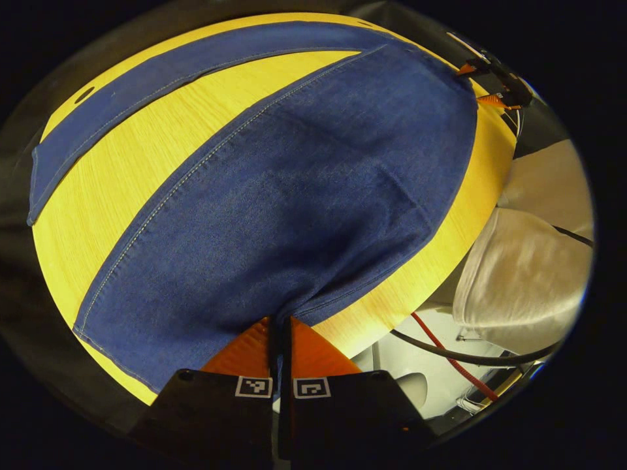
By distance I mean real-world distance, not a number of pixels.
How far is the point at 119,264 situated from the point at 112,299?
0.04m

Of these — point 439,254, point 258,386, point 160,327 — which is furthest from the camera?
point 439,254

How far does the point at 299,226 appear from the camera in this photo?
5.64 inches

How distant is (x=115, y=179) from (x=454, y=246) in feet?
1.07

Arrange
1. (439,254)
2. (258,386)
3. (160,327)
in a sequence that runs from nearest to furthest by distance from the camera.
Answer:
(258,386) < (160,327) < (439,254)

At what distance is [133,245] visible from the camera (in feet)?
0.39

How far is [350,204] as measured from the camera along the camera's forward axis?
0.15 meters

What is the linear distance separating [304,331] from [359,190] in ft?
0.39

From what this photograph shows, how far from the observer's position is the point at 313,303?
5.39 inches

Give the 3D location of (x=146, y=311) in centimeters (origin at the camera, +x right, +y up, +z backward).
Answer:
(-12.8, -7.0, -11.5)

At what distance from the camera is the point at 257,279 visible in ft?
0.44

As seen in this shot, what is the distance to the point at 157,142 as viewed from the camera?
0.13 m

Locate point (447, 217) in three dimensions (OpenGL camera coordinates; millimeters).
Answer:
(129, 20, -170)

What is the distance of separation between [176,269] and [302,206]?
106 millimetres

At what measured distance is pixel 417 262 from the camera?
15.9cm

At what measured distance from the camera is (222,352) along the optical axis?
8.5 centimetres

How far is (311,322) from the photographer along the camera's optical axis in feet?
0.45

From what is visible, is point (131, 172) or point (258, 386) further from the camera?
point (131, 172)

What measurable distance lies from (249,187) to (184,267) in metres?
0.08

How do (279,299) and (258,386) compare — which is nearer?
(258,386)

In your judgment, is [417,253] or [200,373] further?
[417,253]

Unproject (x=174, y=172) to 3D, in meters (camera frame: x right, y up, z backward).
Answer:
(-0.107, 0.058, -0.131)

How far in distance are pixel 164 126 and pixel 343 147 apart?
0.534ft
